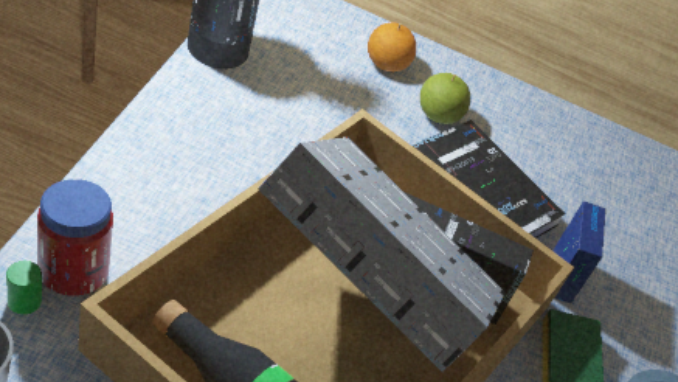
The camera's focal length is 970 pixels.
Input: Please determine how far apart pixel 641,218 and the box located at 385,246 are. Tell me briefly.
Output: Approximately 51.9 centimetres.
Input: How far off is pixel 391,331 from pixel 407,182? Answer in a sentence.
Output: I'd say 19.0 centimetres.
Input: depth from camera for the box located at 385,246
Tell me briefly.
Output: Depth: 82.6 centimetres.
Input: I'd like the distance from the camera to pixel 402,168. Answer in a sentence.
Output: I'd estimate 110.8 centimetres.
